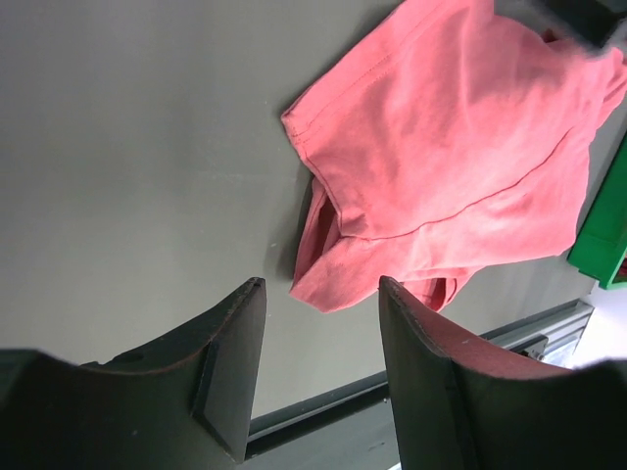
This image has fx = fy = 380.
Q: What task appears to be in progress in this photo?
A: The robot appears to be handling or folding a piece of fabric.
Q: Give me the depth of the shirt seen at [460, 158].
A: 24cm.
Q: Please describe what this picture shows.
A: A reddish-pink piece of fabric lies on a grey surface in front of two dark gripper fingers, with part of a green object visible at the right edge.
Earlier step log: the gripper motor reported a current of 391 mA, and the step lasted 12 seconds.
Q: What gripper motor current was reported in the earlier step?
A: The reported gripper motor current was 391 mA.
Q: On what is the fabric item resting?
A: On a grey surface.
